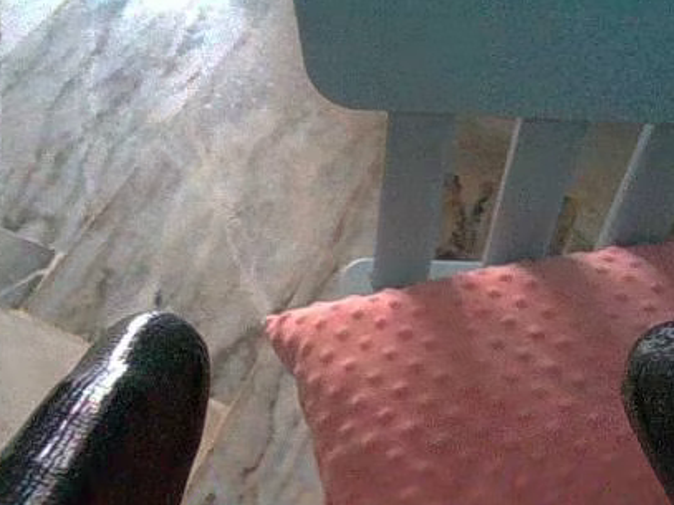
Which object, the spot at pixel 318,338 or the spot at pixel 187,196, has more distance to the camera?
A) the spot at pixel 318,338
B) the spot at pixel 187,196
B)

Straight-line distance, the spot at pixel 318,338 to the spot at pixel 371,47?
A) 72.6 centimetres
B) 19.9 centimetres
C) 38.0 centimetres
B)

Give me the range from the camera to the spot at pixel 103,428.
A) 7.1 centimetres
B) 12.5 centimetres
A)

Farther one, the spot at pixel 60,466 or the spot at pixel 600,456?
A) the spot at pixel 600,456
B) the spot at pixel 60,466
A)

